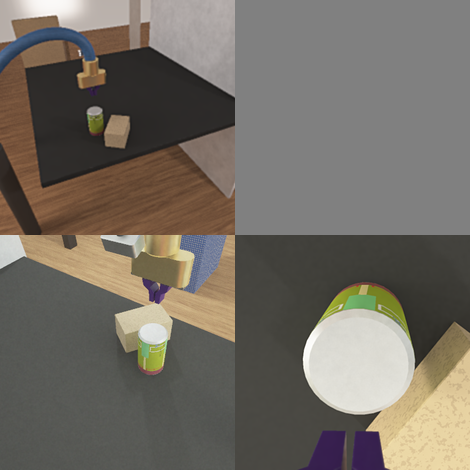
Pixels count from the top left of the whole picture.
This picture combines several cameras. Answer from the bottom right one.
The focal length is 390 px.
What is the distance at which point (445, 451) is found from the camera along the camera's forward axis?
0.30m

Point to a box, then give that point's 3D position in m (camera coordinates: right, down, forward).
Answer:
[462, 410], at (0.080, 0.043, 0.285)

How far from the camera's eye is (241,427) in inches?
15.17

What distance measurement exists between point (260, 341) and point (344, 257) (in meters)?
0.11

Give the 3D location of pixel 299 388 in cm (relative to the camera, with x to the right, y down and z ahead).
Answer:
(-4.9, 3.3, 36.9)

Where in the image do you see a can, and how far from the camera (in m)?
(360, 351), 0.226 m

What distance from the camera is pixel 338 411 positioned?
1.224ft

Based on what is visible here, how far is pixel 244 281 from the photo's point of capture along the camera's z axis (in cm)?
34.2

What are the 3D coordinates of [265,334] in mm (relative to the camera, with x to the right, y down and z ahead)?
(-77, -15, 355)

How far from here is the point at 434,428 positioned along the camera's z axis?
29.1cm

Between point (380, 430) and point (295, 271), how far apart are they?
15.3 centimetres

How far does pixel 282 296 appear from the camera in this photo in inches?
13.53

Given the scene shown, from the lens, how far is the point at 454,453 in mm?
296

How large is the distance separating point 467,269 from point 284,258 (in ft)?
0.50

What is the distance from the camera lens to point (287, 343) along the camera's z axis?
356 millimetres
